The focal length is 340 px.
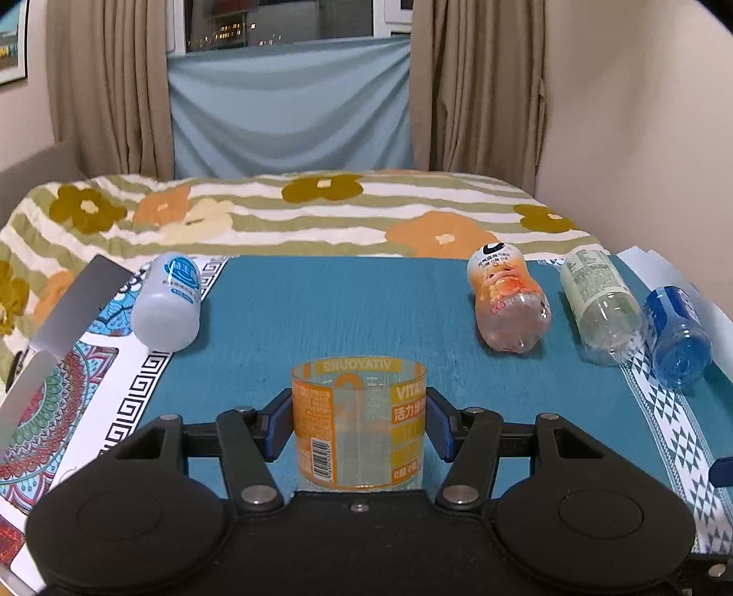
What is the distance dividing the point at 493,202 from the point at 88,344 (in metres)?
1.100

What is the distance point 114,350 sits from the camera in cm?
26.5

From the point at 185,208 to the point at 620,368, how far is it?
1196 mm

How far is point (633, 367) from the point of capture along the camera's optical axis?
9.32 inches

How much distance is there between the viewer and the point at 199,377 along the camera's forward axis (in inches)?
9.60

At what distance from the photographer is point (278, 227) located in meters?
0.867

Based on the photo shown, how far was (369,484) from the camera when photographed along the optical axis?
0.385 ft

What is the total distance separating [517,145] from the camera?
1.265 meters

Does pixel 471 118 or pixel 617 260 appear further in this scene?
pixel 471 118

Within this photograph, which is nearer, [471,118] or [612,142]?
[612,142]

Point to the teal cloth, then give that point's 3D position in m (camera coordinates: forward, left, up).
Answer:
(347, 312), at (0.305, 0.011, 0.004)

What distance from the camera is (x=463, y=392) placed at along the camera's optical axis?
231 millimetres

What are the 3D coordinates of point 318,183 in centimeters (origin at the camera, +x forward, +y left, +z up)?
(106.9, 13.8, 44.4)

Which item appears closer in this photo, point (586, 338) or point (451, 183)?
point (586, 338)

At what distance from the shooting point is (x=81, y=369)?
0.242 meters

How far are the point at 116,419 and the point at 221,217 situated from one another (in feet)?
2.714

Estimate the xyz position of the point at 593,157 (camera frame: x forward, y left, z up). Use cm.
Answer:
(87.8, -80.4, 55.1)

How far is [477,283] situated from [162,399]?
0.888ft
